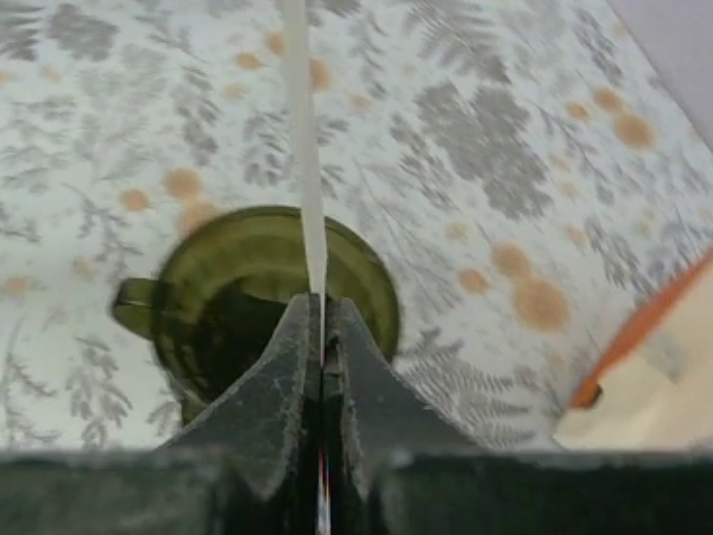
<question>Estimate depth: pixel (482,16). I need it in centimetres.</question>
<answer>73.9 cm</answer>
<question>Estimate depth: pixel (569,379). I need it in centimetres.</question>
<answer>56.2 cm</answer>
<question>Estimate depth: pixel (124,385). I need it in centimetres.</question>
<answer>49.8 cm</answer>
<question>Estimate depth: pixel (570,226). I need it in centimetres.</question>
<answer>63.0 cm</answer>
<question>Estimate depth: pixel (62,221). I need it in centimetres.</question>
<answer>54.7 cm</answer>
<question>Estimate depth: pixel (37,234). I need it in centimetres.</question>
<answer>53.8 cm</answer>
